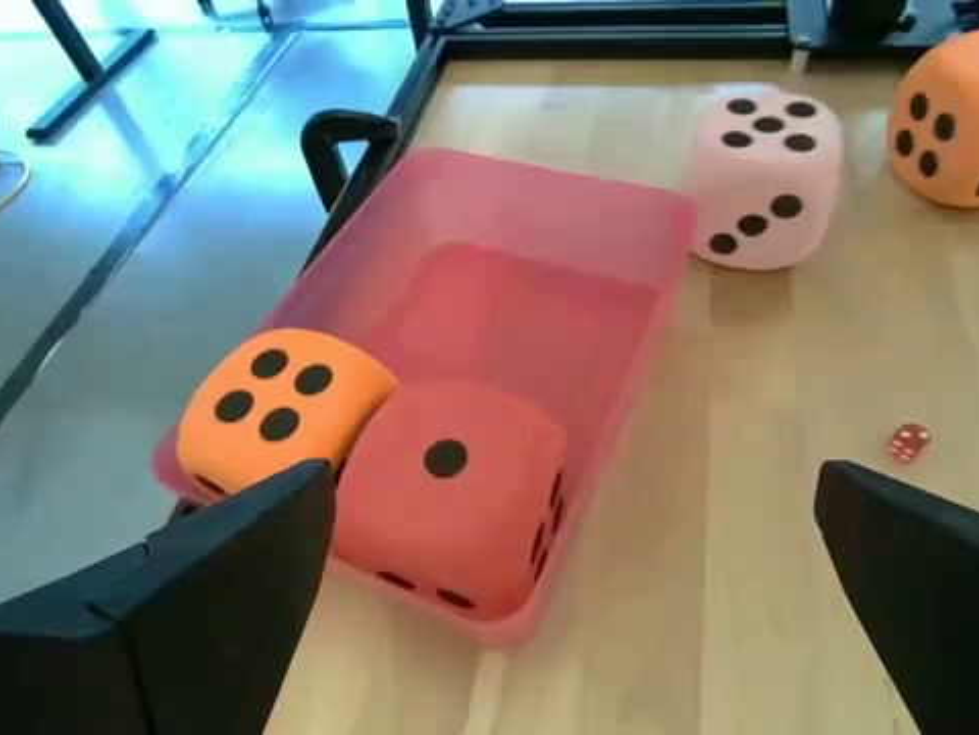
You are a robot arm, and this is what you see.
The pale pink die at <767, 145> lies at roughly 34.7 centimeters from the camera.
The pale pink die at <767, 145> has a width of 7.7 centimeters.
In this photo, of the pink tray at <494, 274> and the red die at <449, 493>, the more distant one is the pink tray.
